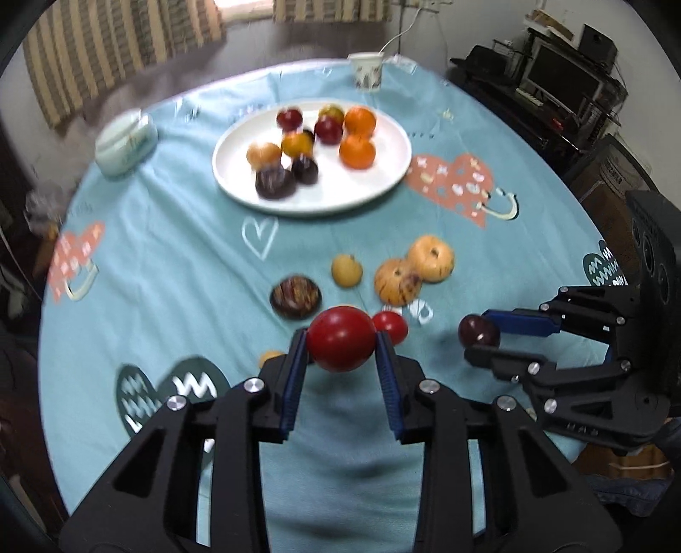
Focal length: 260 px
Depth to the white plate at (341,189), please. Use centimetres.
29.2 cm or so.
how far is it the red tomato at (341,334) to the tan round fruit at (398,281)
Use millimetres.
Roughly 112 mm.
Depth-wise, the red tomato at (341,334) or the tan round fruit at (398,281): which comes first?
The red tomato.
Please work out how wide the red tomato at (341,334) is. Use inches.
The red tomato at (341,334): about 1.2 in.
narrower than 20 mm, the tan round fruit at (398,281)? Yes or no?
No.
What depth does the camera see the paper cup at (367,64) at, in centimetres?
Depth: 38.6 cm.
